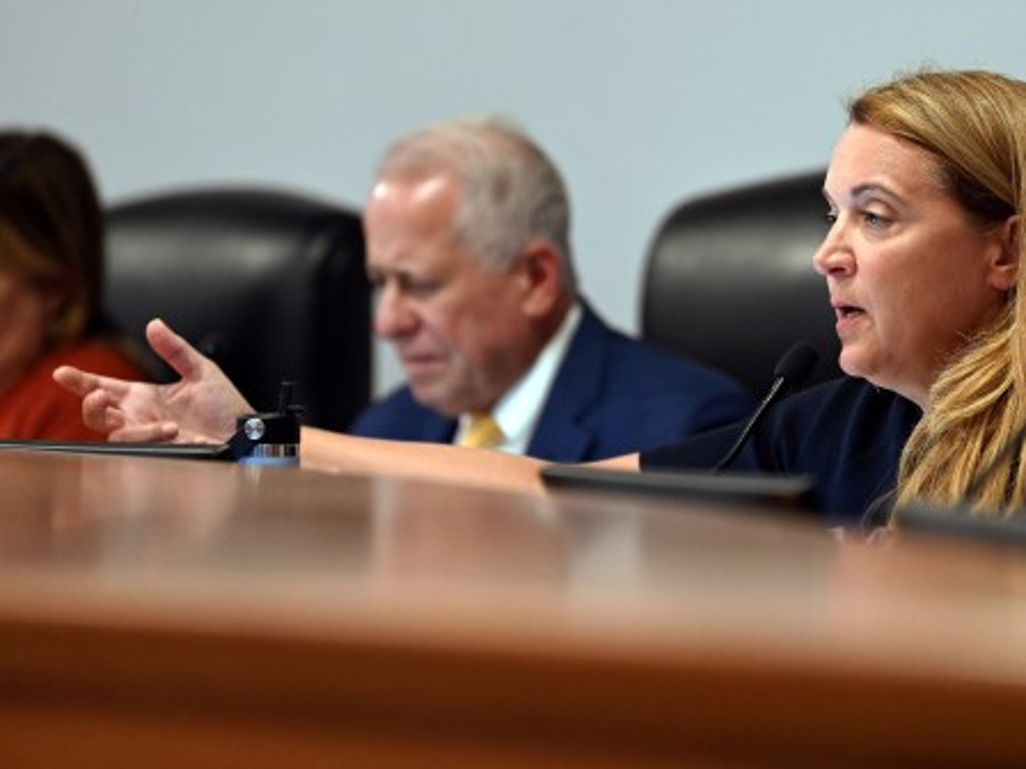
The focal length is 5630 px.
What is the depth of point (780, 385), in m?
4.65
